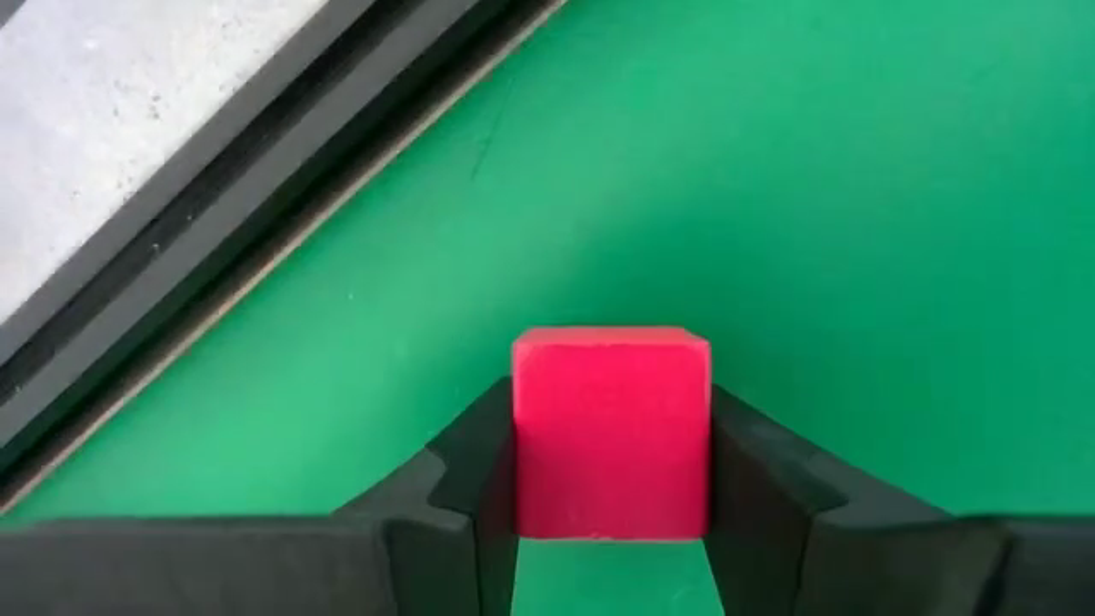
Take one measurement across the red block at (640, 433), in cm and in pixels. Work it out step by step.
Physical span: about 2.9 cm
Edges: (515, 433), (709, 433)
Span in pixels = 709 - 515 = 194 px
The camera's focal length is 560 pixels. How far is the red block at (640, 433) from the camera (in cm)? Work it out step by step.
Distance = focal length * physical span / span in pixels = 560 * 2.9 / 194 = 8.4 cm
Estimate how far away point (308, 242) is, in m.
0.117
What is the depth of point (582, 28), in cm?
10.6
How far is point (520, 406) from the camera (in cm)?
8.3
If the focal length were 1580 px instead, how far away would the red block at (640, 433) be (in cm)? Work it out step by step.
Distance = focal length * physical span / span in pixels = 1580 * 2.9 / 194 = 23.6 cm
